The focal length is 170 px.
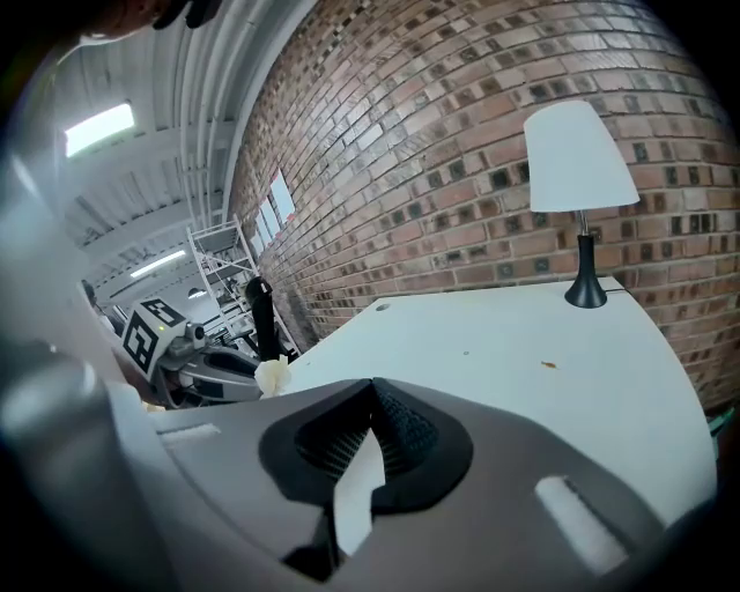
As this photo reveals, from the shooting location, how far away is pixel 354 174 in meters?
0.592

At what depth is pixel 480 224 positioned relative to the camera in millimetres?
417

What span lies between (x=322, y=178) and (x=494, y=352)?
887mm

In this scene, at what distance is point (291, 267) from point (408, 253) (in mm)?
994

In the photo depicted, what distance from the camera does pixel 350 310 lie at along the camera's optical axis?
98.4cm

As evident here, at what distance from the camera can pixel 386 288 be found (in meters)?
0.742

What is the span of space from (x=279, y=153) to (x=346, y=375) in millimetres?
1239

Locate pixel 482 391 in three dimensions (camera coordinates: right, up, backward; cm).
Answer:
(15.4, -13.5, -19.8)

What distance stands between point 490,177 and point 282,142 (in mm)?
1090

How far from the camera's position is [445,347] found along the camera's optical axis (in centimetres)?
32.0

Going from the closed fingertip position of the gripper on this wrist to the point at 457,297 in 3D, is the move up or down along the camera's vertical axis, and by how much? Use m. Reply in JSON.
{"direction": "up", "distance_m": 0.041}

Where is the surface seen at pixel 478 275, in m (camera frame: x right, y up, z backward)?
(0.324, 0.054, -0.480)

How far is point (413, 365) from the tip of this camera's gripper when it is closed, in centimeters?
23.4

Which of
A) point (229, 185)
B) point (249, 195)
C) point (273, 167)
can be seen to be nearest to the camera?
point (273, 167)

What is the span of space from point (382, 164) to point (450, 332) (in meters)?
0.562

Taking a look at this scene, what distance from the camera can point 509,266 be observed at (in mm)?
409

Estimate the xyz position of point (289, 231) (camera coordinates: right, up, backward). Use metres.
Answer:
(-0.549, 0.416, -1.075)

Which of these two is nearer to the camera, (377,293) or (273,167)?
(377,293)

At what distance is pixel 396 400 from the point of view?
75mm

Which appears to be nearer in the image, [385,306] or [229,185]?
[385,306]

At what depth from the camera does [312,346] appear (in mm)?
1731

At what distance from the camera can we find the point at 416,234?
1.811 feet

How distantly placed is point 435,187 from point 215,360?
2.041 feet

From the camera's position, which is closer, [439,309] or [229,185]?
[439,309]

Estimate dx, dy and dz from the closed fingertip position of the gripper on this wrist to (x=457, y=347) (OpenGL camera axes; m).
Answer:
(0.170, -0.049, -0.198)

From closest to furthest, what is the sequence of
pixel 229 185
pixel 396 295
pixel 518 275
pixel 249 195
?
pixel 518 275
pixel 396 295
pixel 249 195
pixel 229 185

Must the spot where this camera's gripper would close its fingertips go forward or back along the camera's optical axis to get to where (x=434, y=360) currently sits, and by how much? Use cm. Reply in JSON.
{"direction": "forward", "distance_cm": 19.4}
